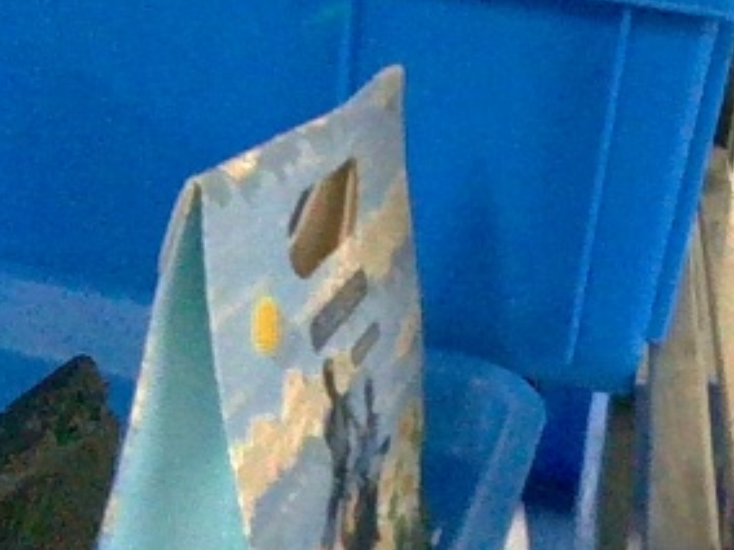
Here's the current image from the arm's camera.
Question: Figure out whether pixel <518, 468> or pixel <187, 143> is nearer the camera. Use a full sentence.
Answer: Comparing pixel <187, 143> with pixel <518, 468>, the nearer to the camera is pixel <518, 468>.

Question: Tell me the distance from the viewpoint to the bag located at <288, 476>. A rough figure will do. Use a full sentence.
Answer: The bag located at <288, 476> has a depth from the camera of 0.21m.

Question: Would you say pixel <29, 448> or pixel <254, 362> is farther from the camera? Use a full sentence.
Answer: In terms of distance to the camera, between pixel <29, 448> and pixel <254, 362> the larger belongs to pixel <254, 362>.

